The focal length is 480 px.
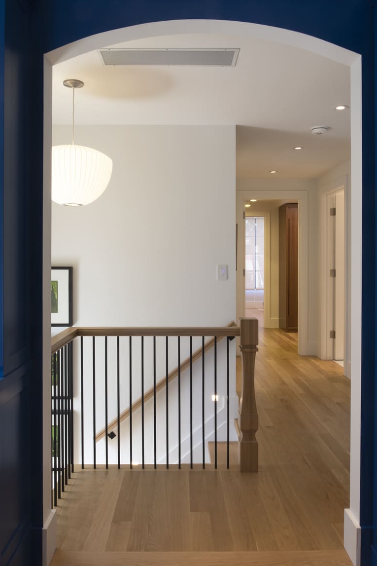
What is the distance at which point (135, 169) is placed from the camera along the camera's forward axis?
13.8 ft

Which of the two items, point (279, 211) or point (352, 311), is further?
point (279, 211)

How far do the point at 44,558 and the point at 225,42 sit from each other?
2630mm

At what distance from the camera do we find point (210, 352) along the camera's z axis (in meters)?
4.27

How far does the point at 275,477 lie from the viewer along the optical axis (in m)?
2.94

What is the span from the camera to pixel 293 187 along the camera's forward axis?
22.5 feet

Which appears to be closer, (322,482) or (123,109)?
(322,482)

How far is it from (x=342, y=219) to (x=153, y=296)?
3.28 m

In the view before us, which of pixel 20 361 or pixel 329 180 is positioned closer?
pixel 20 361

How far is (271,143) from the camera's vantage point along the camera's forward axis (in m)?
4.79

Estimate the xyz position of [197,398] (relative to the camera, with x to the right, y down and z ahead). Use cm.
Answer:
(8, 104, 431)

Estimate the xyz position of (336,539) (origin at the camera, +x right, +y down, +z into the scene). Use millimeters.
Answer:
(694, 1202, 2288)

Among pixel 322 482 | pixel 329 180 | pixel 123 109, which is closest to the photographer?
pixel 322 482

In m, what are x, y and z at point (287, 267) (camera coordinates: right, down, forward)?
(1.84, -0.30, 8.88)

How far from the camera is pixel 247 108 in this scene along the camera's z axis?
3665 mm

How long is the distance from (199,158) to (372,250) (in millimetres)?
2486

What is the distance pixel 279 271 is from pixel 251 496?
684 cm

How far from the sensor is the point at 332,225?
6.45m

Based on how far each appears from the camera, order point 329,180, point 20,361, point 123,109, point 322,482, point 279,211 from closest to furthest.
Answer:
1. point 20,361
2. point 322,482
3. point 123,109
4. point 329,180
5. point 279,211

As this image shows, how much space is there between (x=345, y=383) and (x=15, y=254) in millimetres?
4481

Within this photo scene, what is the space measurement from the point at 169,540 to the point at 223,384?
206 centimetres

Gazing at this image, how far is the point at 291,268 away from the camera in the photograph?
8853 mm

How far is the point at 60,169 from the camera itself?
3075mm
